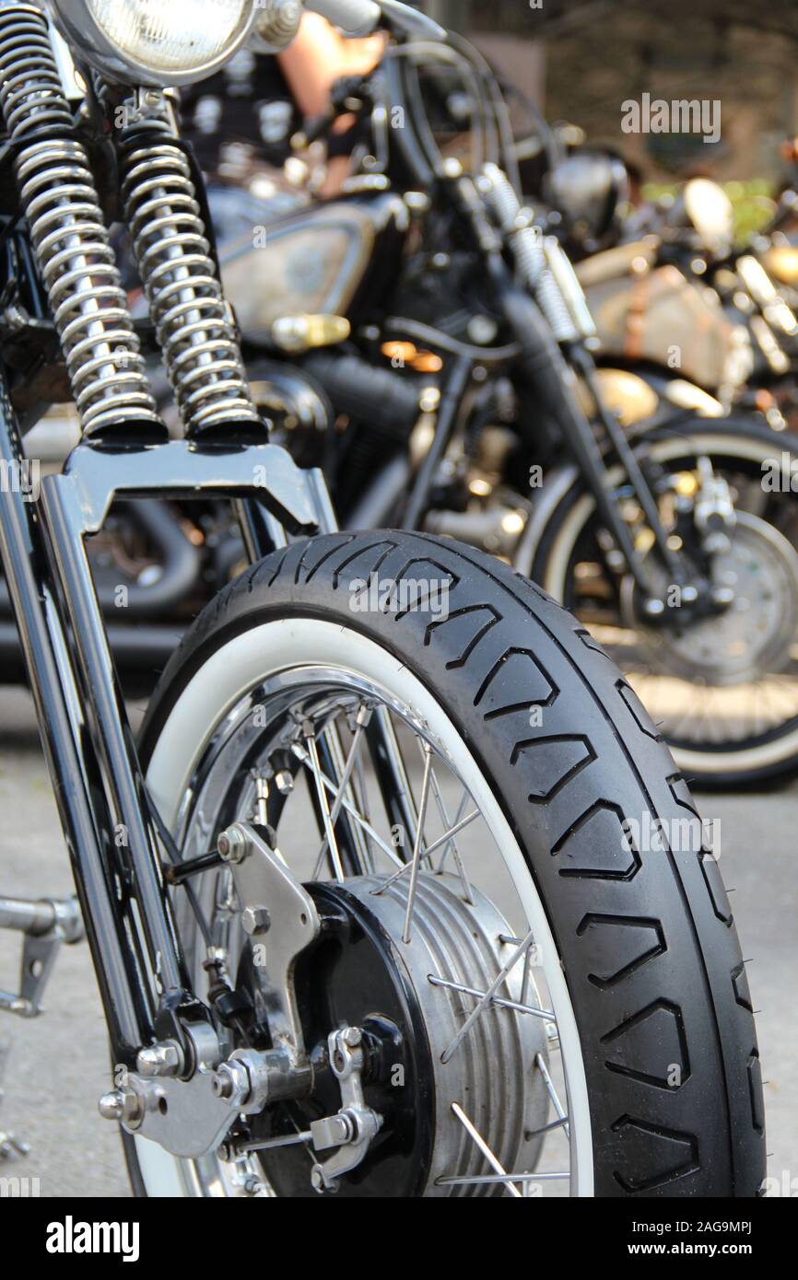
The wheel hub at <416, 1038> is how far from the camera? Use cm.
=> It's about 153.5 centimeters away.
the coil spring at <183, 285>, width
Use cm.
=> 5.1 centimeters, roughly.
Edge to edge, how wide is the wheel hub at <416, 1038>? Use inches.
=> 8.2 inches or so.
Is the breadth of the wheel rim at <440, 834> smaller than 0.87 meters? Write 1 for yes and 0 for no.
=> 1
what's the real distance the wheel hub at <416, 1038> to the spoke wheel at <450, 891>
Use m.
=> Somewhere around 0.122 meters.
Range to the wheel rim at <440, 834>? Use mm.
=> It's 1675 millimeters away.
